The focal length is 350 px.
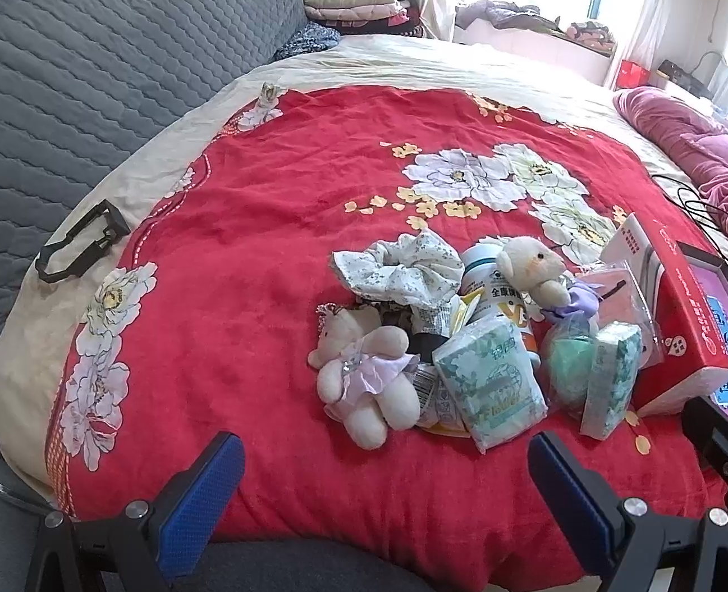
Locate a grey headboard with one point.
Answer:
(56, 82)

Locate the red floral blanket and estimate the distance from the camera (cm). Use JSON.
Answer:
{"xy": [259, 256], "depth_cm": 31.9}

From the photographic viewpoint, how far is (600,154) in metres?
0.540

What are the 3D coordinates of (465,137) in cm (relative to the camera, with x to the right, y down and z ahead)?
(16.1, -26.5, 51.1)

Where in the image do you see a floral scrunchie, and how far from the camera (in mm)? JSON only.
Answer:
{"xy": [402, 271], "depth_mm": 220}

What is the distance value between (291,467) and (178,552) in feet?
0.488

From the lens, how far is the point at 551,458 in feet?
0.279

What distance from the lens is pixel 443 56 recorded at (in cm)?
109.2

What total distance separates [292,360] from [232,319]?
0.221ft

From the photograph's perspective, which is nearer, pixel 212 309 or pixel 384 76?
pixel 212 309

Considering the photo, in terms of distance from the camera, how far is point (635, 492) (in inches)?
6.49

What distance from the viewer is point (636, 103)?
2.406 ft

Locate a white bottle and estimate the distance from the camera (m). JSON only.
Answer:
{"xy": [497, 293], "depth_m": 0.247}

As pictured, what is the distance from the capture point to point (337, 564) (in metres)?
0.162

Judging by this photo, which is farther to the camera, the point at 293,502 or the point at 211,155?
the point at 211,155

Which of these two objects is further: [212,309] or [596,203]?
[596,203]

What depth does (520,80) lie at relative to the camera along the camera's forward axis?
3.105 ft

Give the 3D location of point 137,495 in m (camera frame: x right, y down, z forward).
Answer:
(-0.167, 0.134, 0.176)

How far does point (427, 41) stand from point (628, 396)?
5.762 feet

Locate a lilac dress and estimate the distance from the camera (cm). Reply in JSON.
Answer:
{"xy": [365, 378], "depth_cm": 20.0}

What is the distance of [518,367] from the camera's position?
0.195 metres

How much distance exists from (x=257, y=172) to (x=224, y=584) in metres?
0.446

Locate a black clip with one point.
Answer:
(82,248)
